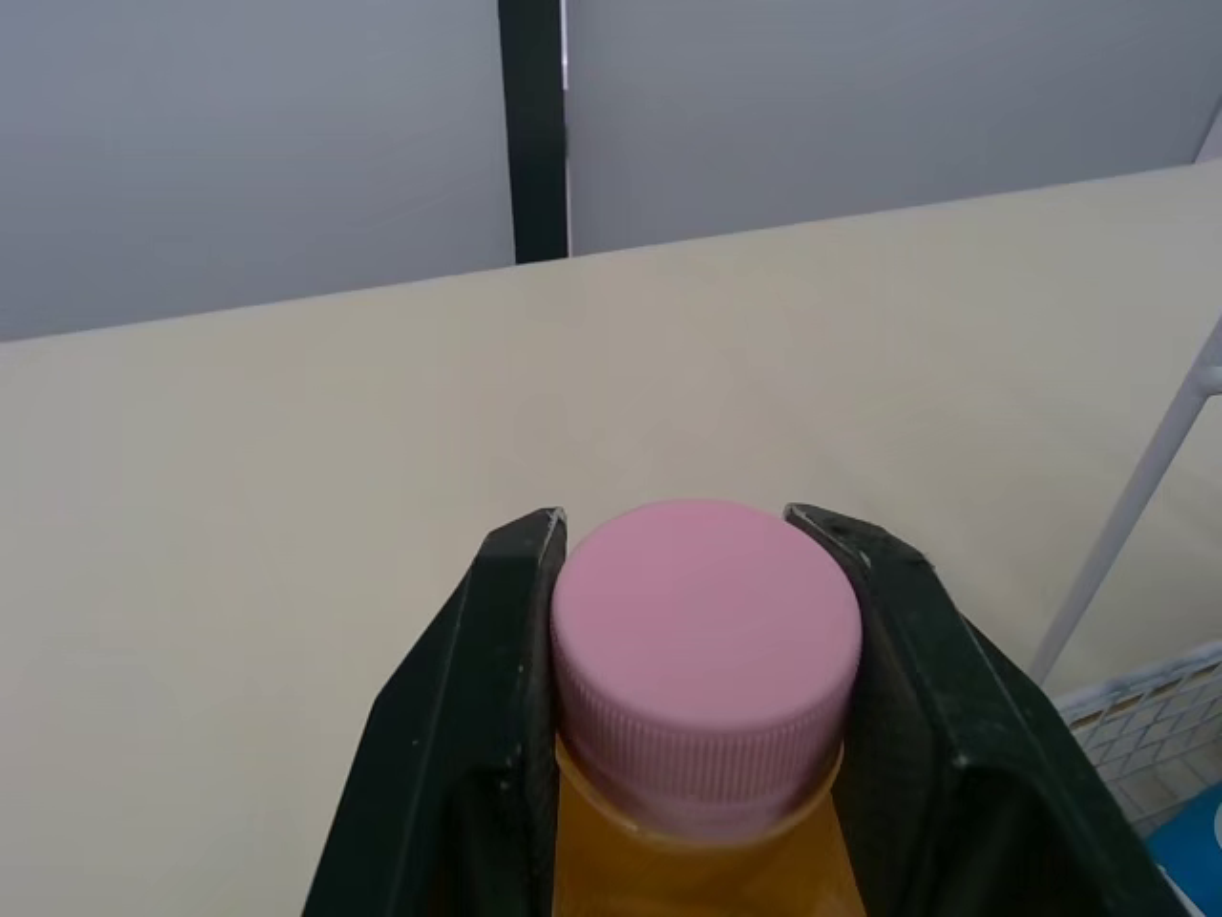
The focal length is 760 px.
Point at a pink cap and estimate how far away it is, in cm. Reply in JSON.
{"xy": [703, 642], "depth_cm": 7.0}
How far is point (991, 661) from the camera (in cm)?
6.4
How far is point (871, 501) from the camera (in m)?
0.312
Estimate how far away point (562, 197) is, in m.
0.606
